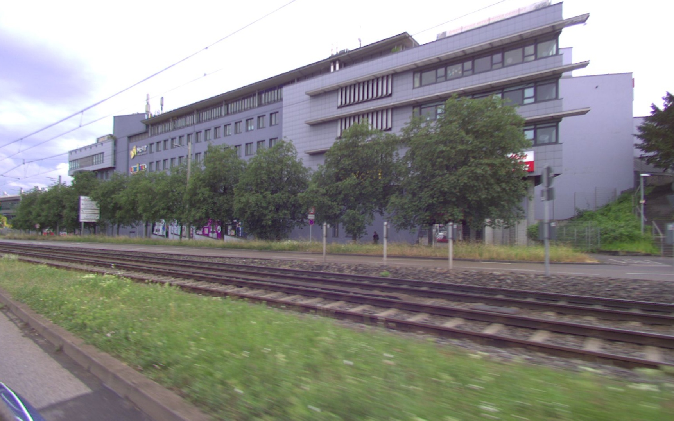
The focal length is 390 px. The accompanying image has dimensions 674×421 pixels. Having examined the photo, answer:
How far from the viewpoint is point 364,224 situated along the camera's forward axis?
92.8ft

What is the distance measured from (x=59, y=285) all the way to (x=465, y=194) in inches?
872

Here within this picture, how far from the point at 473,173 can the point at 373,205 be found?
26.1 ft

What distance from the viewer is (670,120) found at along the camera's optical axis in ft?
110

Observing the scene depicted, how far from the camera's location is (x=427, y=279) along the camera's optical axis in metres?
10.8

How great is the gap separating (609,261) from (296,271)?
15.8 m

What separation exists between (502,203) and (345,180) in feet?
36.7

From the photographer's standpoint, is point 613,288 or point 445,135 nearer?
point 613,288

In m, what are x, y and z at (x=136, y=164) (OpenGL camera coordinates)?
(-40.26, 9.00, -78.29)

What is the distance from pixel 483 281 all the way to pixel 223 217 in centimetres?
3273

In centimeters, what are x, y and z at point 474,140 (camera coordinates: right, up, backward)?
(842, 417, -2400)

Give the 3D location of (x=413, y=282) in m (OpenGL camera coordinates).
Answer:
(2.19, -1.98, -11.07)

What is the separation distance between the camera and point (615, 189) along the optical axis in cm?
3998

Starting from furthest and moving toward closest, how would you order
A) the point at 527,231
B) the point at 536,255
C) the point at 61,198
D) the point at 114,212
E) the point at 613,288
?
the point at 61,198
the point at 114,212
the point at 527,231
the point at 536,255
the point at 613,288

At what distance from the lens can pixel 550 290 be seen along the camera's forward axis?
896 cm

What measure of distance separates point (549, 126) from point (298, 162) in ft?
74.1

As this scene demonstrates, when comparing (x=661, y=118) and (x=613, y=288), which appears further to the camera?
(x=661, y=118)

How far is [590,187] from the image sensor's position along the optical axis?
133 feet

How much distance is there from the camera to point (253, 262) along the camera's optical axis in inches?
649

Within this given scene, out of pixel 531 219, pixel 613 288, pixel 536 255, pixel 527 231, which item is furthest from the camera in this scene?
pixel 527 231

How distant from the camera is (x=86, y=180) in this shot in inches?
2473

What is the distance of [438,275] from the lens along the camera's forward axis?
11.4 m
